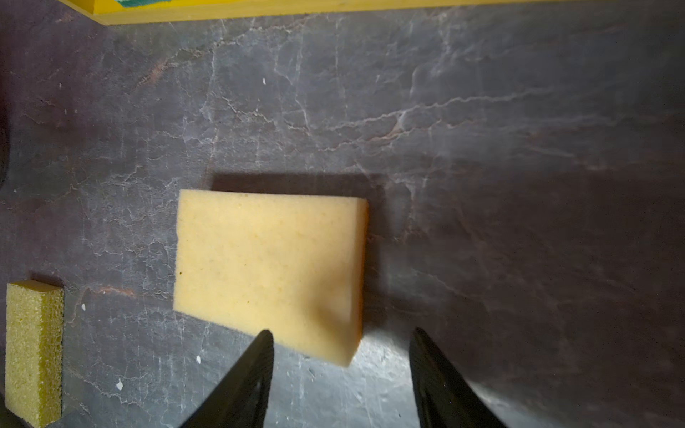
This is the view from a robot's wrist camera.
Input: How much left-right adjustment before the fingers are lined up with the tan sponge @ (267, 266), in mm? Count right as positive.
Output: -34
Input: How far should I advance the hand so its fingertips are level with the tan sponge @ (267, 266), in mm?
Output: 34
